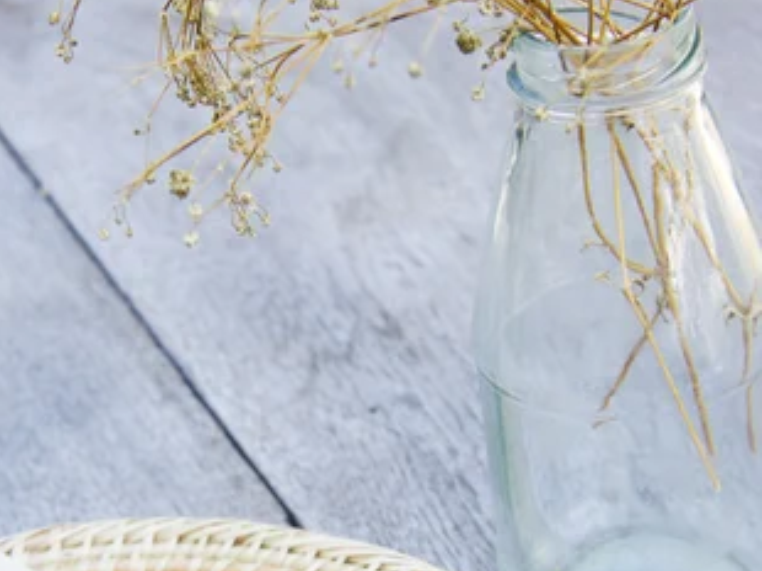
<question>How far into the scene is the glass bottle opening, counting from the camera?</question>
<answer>~0.730 metres</answer>
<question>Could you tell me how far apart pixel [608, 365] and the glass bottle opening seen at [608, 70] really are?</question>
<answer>~0.111 metres</answer>
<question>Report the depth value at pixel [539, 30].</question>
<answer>~0.731 metres</answer>
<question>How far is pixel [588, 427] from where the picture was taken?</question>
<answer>~0.822 metres</answer>
